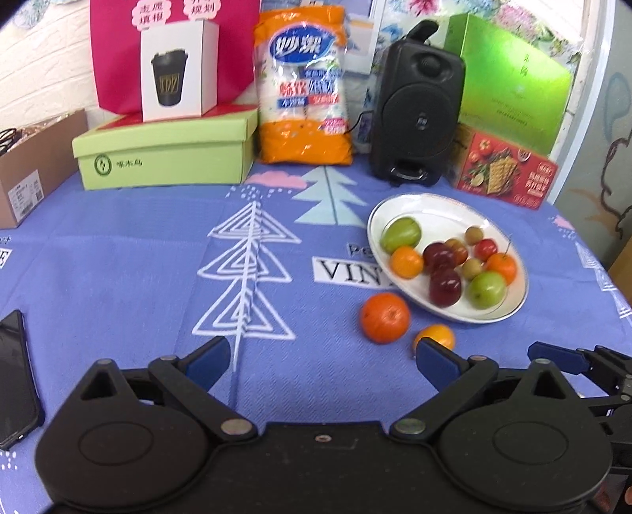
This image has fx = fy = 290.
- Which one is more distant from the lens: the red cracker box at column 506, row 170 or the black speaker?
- That would be the red cracker box.
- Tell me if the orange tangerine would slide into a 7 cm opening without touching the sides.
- yes
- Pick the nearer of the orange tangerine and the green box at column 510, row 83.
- The closer one is the orange tangerine.
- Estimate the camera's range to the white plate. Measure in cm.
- 36.6 cm from the camera.
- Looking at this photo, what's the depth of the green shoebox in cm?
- Roughly 32.7 cm.
